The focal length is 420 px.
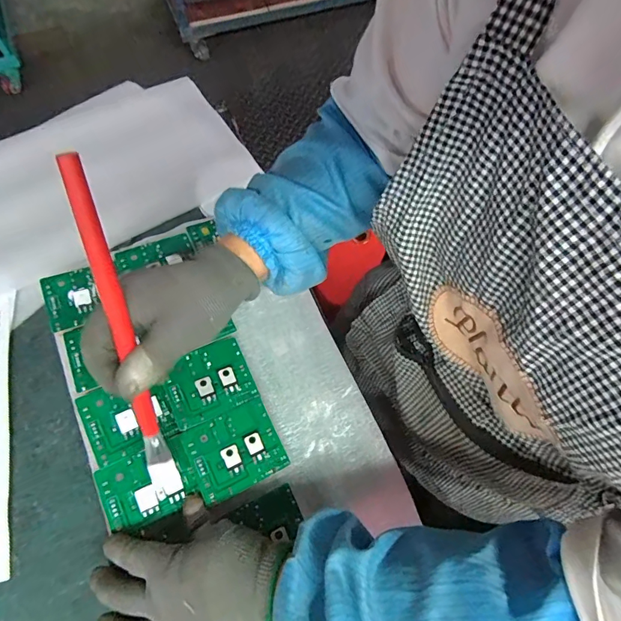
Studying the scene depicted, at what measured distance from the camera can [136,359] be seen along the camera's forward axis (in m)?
0.287

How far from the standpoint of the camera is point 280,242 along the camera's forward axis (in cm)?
32.7

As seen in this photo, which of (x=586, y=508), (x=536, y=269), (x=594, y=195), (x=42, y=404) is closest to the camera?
(x=594, y=195)

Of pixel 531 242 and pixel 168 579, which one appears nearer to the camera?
pixel 531 242

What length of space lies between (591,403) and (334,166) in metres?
0.245

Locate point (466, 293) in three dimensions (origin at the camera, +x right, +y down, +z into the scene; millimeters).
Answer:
(93, -10, 247)

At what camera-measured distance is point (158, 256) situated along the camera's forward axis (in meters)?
0.480

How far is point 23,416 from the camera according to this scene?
17.99 inches

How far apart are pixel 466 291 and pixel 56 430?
447 mm

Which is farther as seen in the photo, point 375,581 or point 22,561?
point 22,561

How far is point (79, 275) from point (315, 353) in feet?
0.910

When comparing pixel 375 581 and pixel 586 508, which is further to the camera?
pixel 586 508

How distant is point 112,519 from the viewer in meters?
0.371

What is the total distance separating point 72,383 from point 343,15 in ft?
6.913

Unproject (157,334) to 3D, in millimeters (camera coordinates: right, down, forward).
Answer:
(-105, 16, 285)

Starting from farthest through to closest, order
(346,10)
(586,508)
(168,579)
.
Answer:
(346,10)
(586,508)
(168,579)

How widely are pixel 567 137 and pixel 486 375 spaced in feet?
0.499

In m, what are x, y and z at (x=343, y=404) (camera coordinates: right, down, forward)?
(0.033, 0.095, 0.422)

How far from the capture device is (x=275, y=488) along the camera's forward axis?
1.285ft

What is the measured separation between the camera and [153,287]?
29.1 centimetres

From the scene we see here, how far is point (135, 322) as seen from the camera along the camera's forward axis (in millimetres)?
290

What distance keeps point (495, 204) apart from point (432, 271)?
0.070 metres

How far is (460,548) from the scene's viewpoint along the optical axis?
0.255 metres
